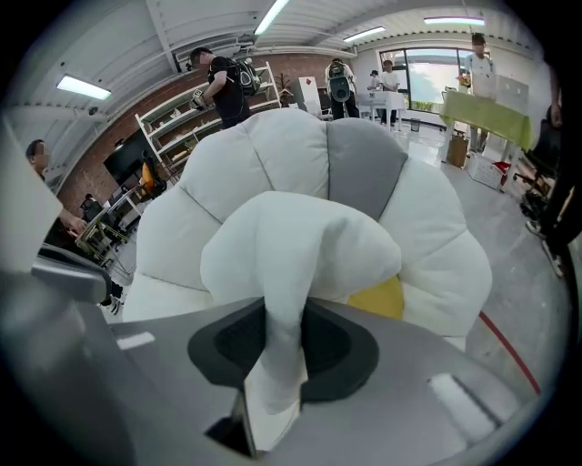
Q1. Estimate the depth separation of the spot at pixel column 323, row 107 relative to the spot at pixel column 175, row 259. [centimetres] A rough figure will do.
A1. 280 cm.

Q2. Depth reading at the spot at pixel column 220, row 210 in centimetres? A rough figure will do.
A2. 33 cm.

Q3. What is the true 3D distance from the spot at pixel column 304, row 104 to the spot at pixel column 175, row 259 in centimetres? A rough figure will do.
A3. 422 cm.

Q4. What's the z-distance of the spot at pixel column 414, row 239 from the camera in centimetres? A rough figure will do.
A4. 25 cm.

Q5. I'd like to know which is nearer the camera: the spot at pixel column 304, row 104 or the spot at pixel column 255, row 156.
A5. The spot at pixel column 255, row 156.

